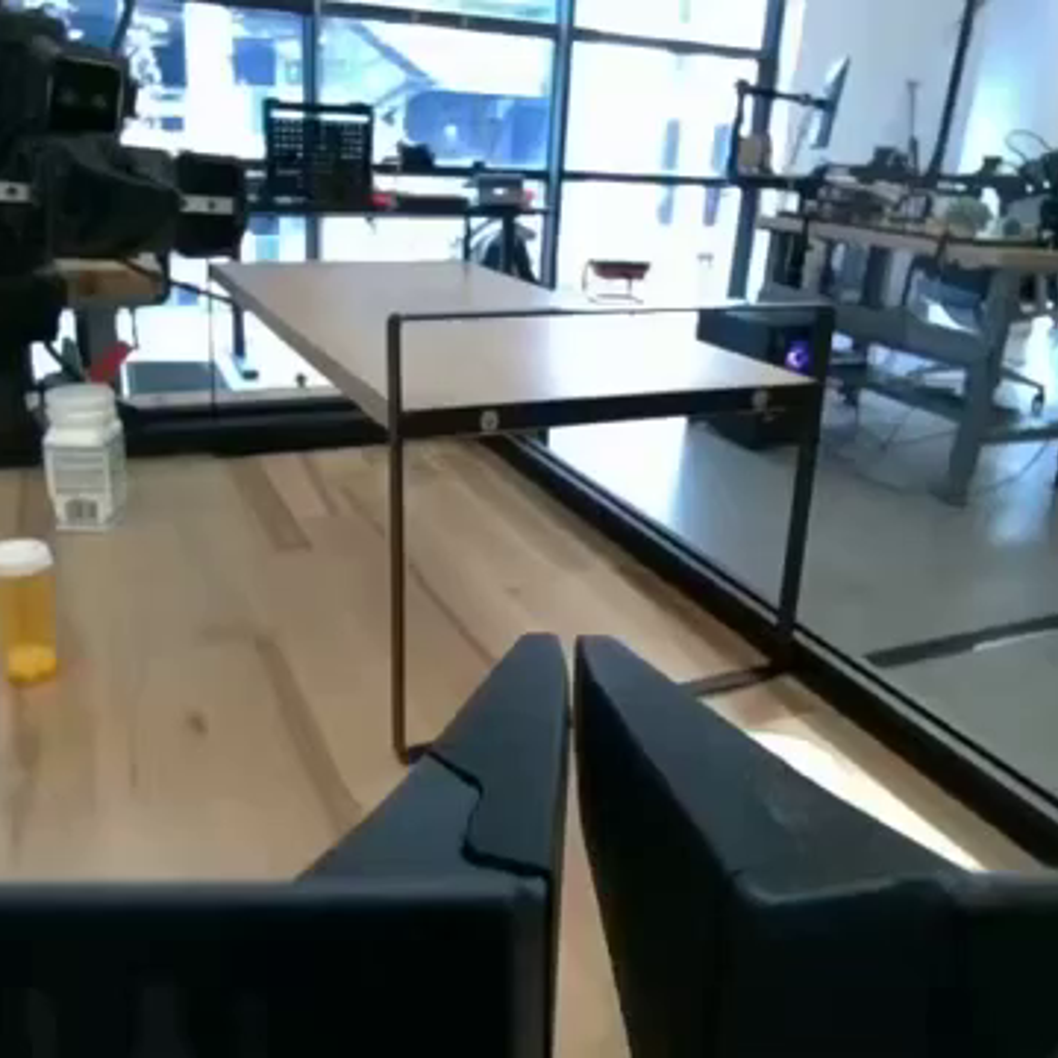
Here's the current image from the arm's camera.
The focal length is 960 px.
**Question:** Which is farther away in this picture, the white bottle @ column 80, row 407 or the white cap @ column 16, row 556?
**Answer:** The white bottle.

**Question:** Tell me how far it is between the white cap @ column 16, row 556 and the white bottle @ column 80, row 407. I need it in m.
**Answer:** 0.181 meters.

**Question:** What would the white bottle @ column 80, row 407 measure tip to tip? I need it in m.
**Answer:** 0.087 meters.

